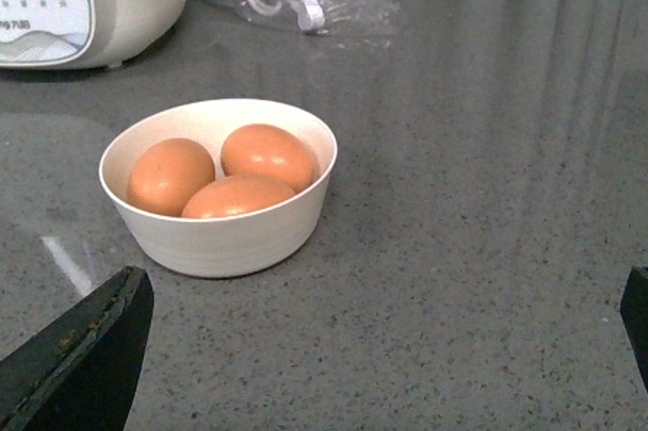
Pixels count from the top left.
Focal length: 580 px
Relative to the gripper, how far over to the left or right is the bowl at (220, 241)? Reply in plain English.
The side-to-side move that centers the gripper on the bowl at (220, 241) is 6 cm to the left.
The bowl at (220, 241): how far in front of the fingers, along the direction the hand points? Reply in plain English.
Depth-wise, along the approach, the bowl at (220, 241) lies in front of the fingers by 12 cm.
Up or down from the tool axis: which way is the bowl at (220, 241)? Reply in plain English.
In gripper coordinates, pointing straight at the bowl at (220, 241) requires the gripper to move down.
